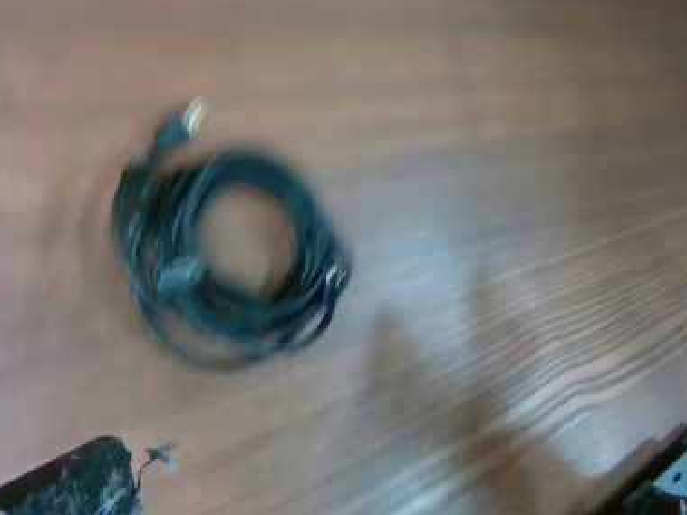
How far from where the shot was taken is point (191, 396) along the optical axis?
13.89 inches

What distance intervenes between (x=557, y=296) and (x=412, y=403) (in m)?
0.185

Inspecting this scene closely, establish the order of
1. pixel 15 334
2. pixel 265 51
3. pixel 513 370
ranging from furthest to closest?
1. pixel 513 370
2. pixel 265 51
3. pixel 15 334

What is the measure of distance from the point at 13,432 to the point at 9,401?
0.050 feet

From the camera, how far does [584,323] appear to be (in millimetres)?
529

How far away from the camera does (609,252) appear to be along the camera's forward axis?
1.852 ft

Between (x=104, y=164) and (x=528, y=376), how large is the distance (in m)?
0.354

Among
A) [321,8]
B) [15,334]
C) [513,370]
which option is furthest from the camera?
[513,370]

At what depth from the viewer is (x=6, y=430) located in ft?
1.014

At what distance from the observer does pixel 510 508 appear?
1.483 feet

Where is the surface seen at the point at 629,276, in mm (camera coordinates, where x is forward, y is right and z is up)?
(576, 296, -20)

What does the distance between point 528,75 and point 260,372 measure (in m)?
0.377

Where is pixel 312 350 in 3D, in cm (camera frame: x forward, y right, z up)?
(39.3, -1.9, -6.2)

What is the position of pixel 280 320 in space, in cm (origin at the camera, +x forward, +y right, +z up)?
(37.2, -3.8, -3.9)

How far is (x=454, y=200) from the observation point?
47.5cm

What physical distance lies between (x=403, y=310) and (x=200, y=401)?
0.513ft

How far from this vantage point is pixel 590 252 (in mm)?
550

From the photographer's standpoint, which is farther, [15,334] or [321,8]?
[321,8]

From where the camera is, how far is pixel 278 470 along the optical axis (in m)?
0.369

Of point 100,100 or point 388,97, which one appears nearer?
point 100,100

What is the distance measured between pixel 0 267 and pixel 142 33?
16.0cm

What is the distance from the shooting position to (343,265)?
1.336 ft

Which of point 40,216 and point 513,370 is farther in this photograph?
point 513,370
